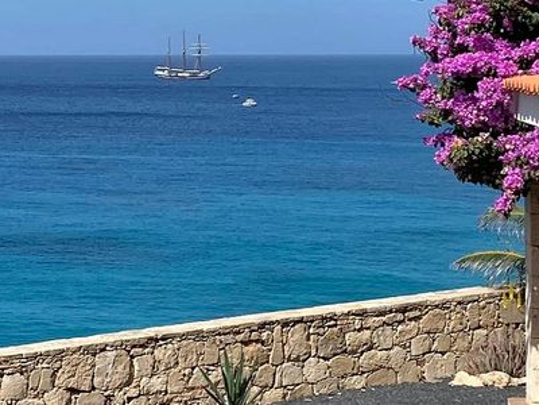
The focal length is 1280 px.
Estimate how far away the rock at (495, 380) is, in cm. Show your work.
Edges: (478, 377), (512, 380)
Actual size ≈ 31.1 cm
Size in pixels = √((512 - 478)² + (380 - 377)²) = 34 px
Depth = focal length · actual size / size in pixels = 1280 · 31.1 / 34 = 1170.8 cm
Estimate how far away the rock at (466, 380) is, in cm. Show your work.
Edges: (448, 382), (484, 384)
Actual size ≈ 33.6 cm
Size in pixels = √((484 - 448)² + (384 - 382)²) = 36 px
Depth = focal length · actual size / size in pixels = 1280 · 33.6 / 36 = 1194.7 cm
